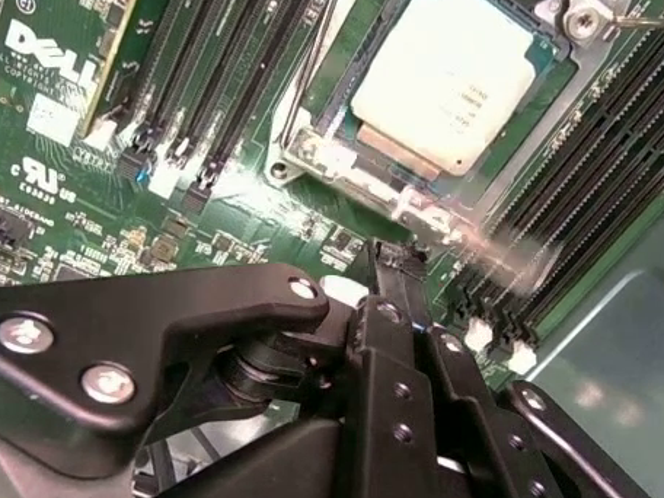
Input: Suppose the image were accidentally flipped top-to-bottom. On which side of centre would the cpu then be, left or right?
Output: right
Input: Which side edge, right or left, could the cpu reach with the shorter sideways trip?
Output: right
